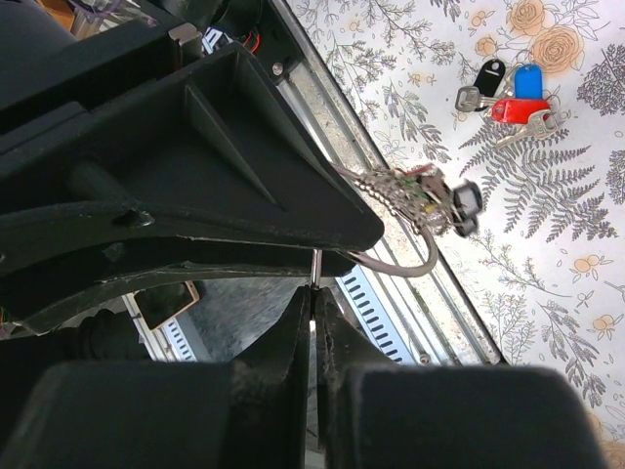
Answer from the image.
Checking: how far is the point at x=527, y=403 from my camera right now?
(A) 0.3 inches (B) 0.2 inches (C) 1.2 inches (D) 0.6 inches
C
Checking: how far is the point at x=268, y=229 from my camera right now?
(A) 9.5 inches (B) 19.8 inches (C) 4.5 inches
C
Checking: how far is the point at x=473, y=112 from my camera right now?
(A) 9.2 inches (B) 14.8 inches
B
